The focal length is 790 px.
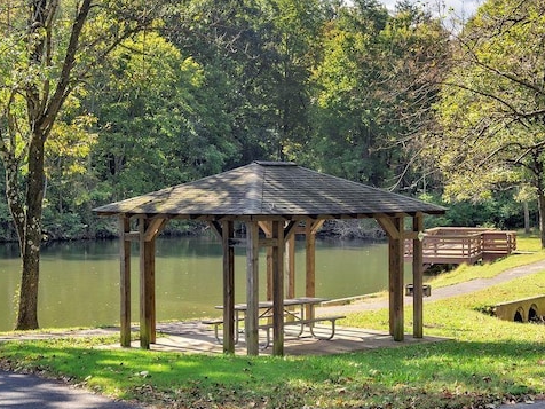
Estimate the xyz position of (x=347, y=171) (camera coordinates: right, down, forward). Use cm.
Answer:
(498, -221, 5267)

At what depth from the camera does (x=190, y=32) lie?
1897 cm

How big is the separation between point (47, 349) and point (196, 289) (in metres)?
15.4

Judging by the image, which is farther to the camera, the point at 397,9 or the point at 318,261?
the point at 397,9

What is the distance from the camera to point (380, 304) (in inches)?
818

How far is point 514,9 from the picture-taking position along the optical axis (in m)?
11.2

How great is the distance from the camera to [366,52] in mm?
51096

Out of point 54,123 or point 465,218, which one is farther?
point 465,218

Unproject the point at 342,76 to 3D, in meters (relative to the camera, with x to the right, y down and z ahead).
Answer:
(4.73, -8.62, 53.14)

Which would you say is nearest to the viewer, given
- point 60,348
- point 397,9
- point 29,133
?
point 60,348

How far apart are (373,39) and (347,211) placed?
41.7m

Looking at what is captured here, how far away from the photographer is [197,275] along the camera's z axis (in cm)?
3120

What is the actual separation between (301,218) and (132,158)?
124ft

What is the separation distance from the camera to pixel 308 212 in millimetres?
12266

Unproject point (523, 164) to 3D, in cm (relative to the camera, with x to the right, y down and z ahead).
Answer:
(884, -141, 2781)

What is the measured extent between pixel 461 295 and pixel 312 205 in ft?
33.2

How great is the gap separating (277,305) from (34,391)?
169 inches

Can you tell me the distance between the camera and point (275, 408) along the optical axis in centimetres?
788

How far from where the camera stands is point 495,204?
4663cm

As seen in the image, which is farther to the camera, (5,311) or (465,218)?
(465,218)

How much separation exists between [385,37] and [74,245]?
23.7 m

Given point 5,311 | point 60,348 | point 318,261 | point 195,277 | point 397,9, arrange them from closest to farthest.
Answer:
point 60,348, point 5,311, point 195,277, point 318,261, point 397,9

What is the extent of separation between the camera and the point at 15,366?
36.1 feet
